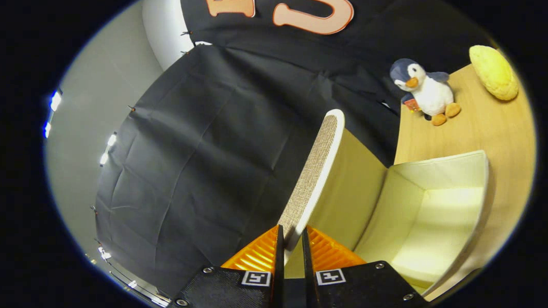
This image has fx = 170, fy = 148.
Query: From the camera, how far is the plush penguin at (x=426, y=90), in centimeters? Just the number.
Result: 27.7
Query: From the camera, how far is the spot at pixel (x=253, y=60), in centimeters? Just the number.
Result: 84.6
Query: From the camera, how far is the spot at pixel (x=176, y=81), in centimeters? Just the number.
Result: 92.8
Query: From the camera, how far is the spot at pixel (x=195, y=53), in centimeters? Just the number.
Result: 95.8
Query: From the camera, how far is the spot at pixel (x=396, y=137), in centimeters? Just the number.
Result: 76.6
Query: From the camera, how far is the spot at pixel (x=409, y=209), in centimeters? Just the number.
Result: 23.6
